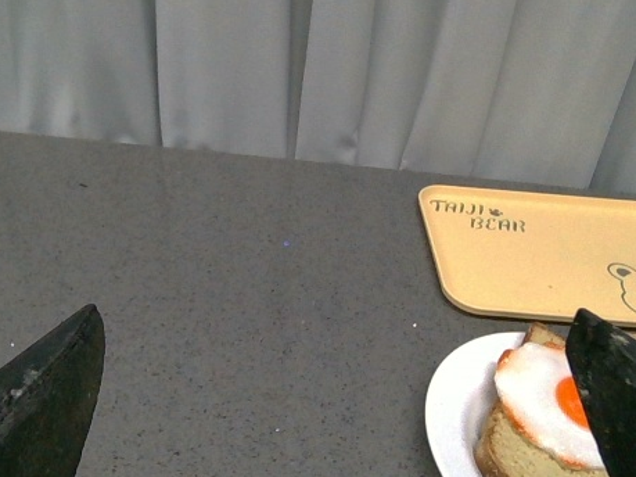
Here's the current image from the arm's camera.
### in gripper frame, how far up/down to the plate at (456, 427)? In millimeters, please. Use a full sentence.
The up/down offset of the plate at (456, 427) from the tool axis, in the end effector's frame, is 242 mm down.

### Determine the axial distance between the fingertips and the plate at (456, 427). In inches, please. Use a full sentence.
Depth-wise, along the approach, the plate at (456, 427) lies in front of the fingers by 7.0 in.

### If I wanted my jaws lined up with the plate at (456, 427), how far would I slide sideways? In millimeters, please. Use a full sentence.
Measured left/right from the fingertips, the plate at (456, 427) sits 111 mm to the right.

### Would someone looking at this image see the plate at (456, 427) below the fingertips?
Yes.

